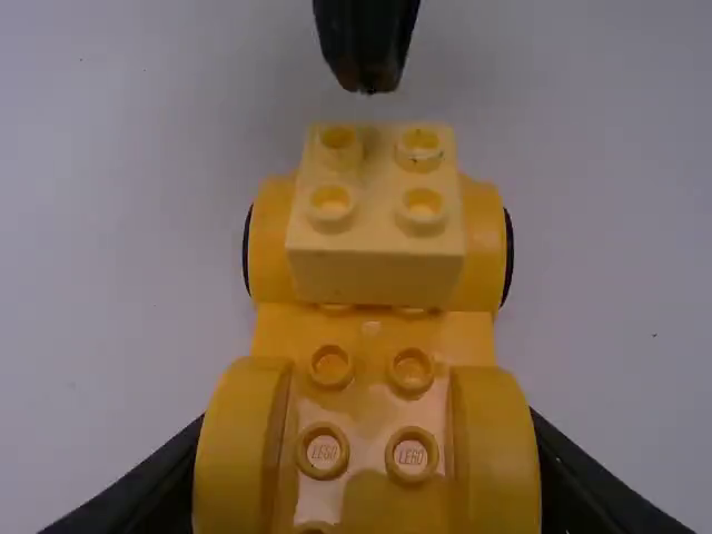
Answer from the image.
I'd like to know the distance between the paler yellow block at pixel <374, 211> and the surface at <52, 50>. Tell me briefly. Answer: Around 0.170 meters, point to point.
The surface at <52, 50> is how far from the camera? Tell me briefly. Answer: Estimated at 0.170 meters.
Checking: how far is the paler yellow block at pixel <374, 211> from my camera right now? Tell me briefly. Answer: The depth is 0.084 meters.
